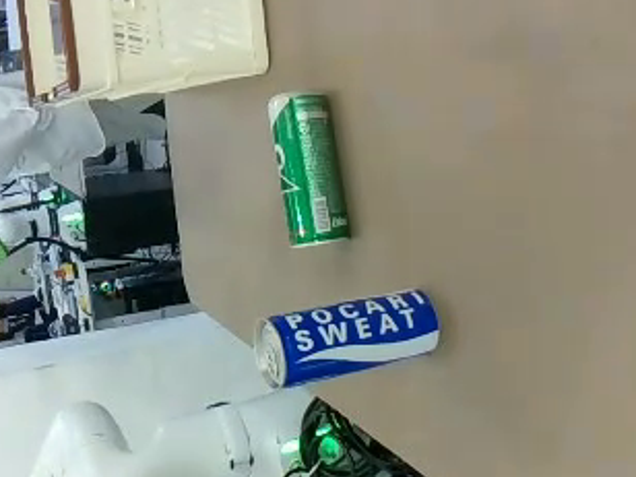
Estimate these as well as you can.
Tell me the distance from the viewpoint to the surface at 345,155. No need to be exact.
0.64 meters.
how far away is the surface at 548,36 from the camera in this shot
No need to be exact.
0.41 meters.
Depth-wise, which is further back, the surface at 554,457 or the surface at 246,77?
The surface at 246,77.
Please report the distance between the lens and the surface at 632,197. No need to be exact.
0.37 meters.
quick q: the surface at 296,376 under 0.3 meters from the cam? Answer yes or no.
No.
Could you estimate how far the surface at 411,255 is from the camera? No need to be exact.
0.57 meters.
